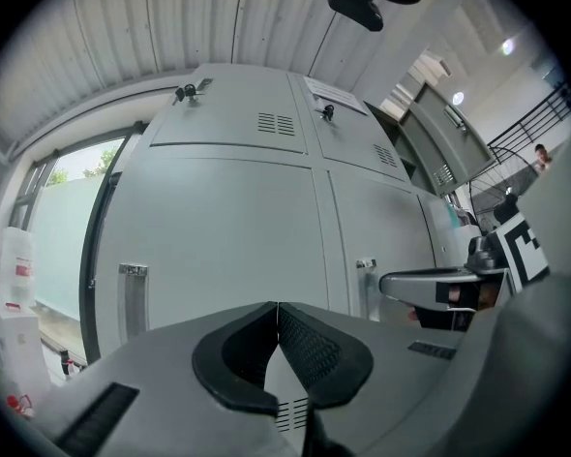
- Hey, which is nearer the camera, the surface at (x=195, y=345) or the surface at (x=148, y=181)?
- The surface at (x=195, y=345) is closer.
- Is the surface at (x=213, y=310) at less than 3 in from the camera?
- no
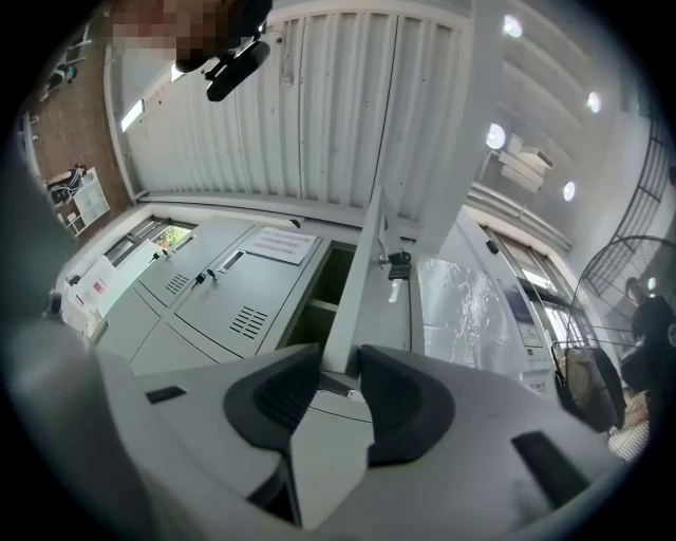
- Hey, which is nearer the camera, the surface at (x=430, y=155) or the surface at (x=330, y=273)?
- The surface at (x=330, y=273) is closer.
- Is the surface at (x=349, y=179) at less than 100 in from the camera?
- yes
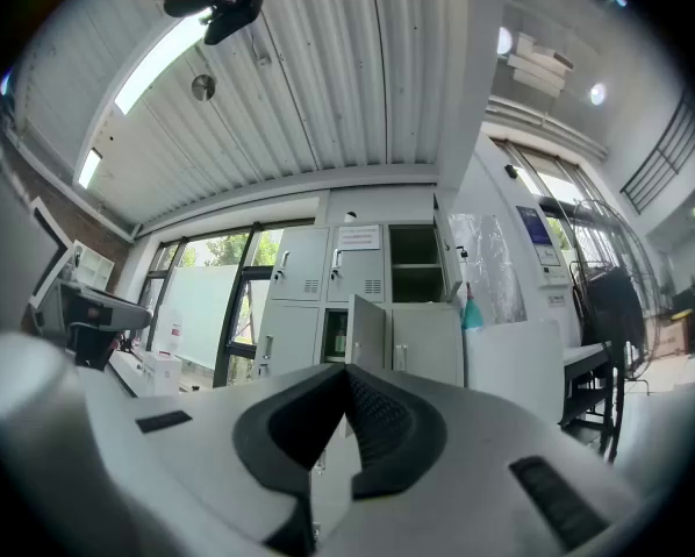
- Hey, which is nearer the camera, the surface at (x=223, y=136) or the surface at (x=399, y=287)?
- The surface at (x=399, y=287) is closer.
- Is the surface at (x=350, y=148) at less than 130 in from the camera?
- yes
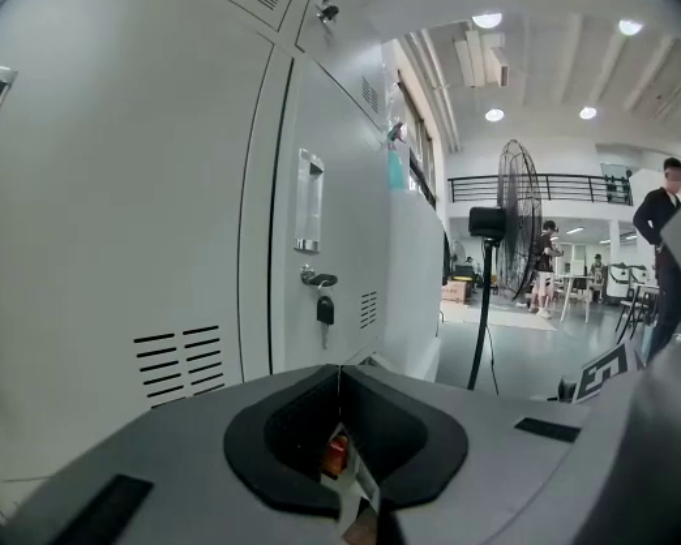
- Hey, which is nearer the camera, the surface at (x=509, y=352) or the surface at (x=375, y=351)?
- The surface at (x=375, y=351) is closer.
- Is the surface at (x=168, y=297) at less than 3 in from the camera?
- no
